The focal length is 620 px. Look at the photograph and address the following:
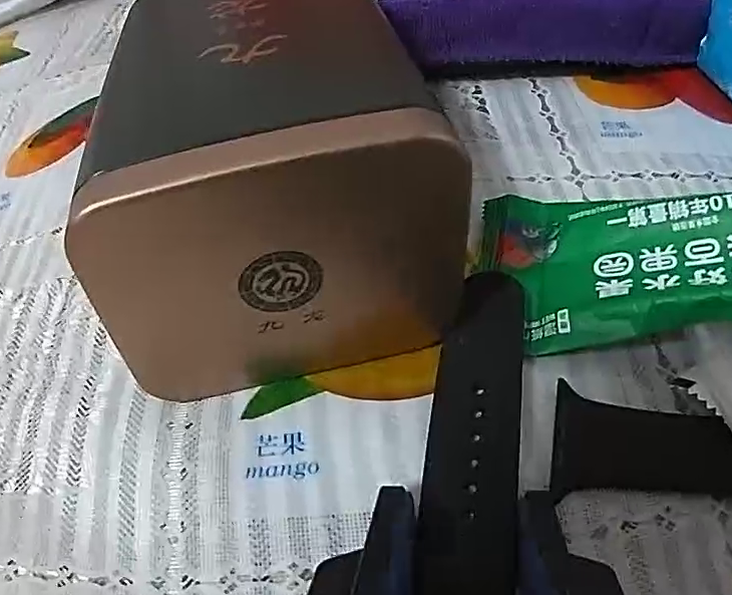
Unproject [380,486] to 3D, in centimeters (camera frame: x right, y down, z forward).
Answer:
(0.3, 4.0, 12.8)

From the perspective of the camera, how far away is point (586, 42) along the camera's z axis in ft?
0.733

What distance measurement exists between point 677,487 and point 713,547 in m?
0.016

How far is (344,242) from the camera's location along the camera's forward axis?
0.123 meters

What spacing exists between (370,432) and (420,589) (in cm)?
4.1

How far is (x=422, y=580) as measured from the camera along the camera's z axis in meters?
0.107

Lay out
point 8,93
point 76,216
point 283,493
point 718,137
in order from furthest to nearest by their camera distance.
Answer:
point 8,93 > point 718,137 > point 283,493 > point 76,216

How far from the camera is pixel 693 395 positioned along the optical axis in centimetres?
13.6

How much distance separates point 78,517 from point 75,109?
196mm

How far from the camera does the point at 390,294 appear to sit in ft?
0.447

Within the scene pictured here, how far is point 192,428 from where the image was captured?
0.141m

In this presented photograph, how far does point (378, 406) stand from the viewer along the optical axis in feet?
0.466

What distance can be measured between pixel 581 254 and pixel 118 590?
138mm

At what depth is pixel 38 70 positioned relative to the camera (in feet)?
0.952

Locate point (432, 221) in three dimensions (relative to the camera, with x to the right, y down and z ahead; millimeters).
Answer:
(13, -15, 123)

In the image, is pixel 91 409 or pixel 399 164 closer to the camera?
pixel 399 164

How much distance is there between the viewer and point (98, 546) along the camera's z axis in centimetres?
12.1

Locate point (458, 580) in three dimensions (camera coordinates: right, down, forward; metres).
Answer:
(0.016, 0.053, 0.106)

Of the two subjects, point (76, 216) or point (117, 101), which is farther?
point (117, 101)

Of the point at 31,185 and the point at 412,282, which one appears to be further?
the point at 31,185

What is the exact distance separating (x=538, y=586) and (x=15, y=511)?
0.398ft

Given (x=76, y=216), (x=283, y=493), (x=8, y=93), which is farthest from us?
(x=8, y=93)

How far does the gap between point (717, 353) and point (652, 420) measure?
2.3 centimetres
